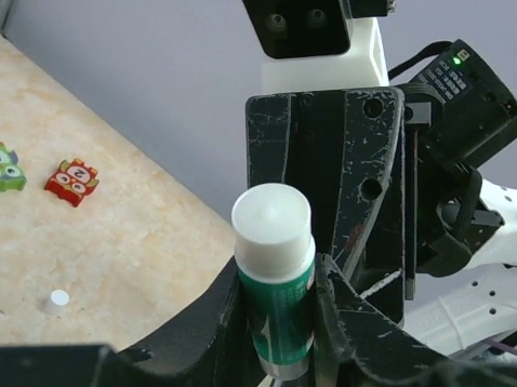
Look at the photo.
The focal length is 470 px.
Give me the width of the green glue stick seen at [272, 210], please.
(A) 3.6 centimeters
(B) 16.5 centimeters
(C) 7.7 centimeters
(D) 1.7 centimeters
D
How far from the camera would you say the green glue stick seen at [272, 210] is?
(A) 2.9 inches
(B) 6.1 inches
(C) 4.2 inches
C
